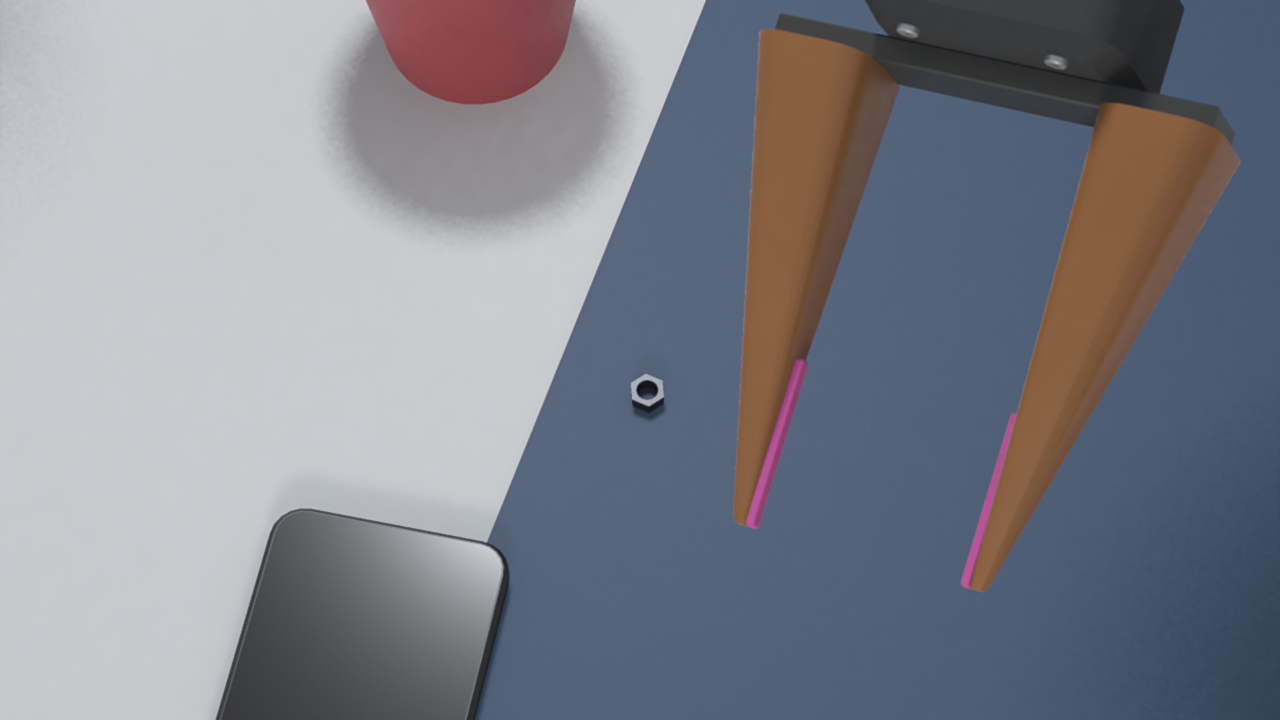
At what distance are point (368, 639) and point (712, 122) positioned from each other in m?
0.21

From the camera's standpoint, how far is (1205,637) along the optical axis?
0.98 m

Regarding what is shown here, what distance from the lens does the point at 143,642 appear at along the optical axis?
0.99 m

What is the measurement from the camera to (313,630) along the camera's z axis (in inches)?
38.49

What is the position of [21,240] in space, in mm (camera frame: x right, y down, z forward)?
(-194, -37, 1051)

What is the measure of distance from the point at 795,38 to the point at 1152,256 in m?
0.09

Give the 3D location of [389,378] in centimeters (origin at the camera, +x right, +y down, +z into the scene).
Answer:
(-7.7, 0.6, 102.7)

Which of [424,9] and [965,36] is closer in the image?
[965,36]

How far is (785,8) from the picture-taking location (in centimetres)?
108.7

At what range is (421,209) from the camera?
1055 millimetres

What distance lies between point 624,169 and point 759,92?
32.3 centimetres

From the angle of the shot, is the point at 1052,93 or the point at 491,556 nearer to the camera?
the point at 1052,93

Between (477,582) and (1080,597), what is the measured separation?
0.18m

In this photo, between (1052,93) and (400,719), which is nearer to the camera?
(1052,93)

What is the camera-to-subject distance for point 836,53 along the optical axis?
73.1 cm

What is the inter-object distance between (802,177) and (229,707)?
0.31 meters

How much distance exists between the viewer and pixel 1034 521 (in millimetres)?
1001

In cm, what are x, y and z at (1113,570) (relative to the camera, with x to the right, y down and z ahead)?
(14.0, 6.2, 99.3)

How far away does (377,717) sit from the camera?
3.165 ft

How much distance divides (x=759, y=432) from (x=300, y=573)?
0.945 ft

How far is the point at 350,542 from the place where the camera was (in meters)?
0.99
